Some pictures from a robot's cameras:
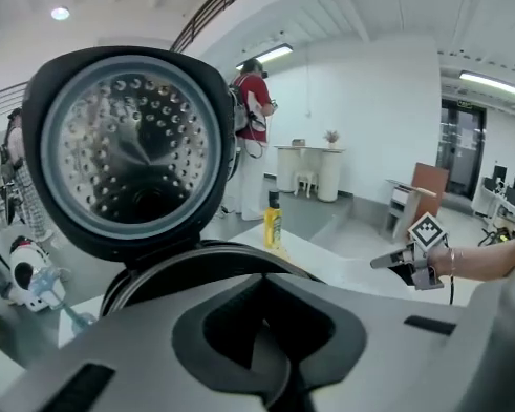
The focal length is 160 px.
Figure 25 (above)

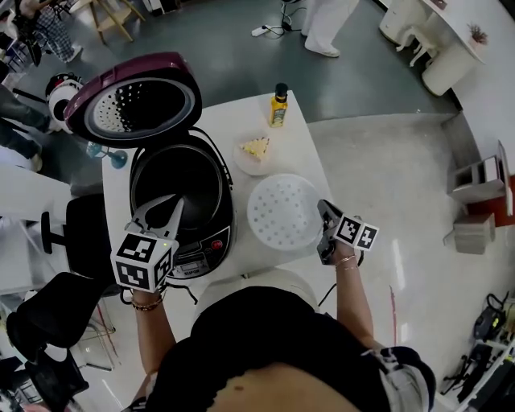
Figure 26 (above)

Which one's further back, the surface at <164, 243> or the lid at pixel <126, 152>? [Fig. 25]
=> the surface at <164, 243>
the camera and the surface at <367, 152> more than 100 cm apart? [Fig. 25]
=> yes
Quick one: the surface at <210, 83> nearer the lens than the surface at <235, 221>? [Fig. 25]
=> yes
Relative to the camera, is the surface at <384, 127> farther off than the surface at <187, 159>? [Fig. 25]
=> yes
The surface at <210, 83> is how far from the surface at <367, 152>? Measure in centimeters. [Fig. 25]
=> 240.7 cm
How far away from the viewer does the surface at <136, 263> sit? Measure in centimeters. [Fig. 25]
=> 19.3 cm
